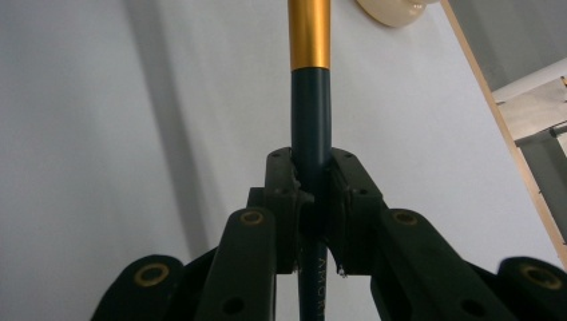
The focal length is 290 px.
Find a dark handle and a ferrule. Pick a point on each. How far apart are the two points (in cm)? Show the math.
Dark handle: at (310, 114), depth ≈ 8.0 cm
Ferrule: at (309, 34), depth ≈ 7.8 cm
Gap across the image ≈ 2.1 cm
Depth gap = 8.0 − 7.8 = 0.2 cm
Distance = √(gap across the image² + depth gap²) = √(2.1² + 0.2²) = 2.1 cm
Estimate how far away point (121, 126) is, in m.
0.135
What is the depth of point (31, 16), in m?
0.130
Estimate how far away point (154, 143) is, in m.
0.141
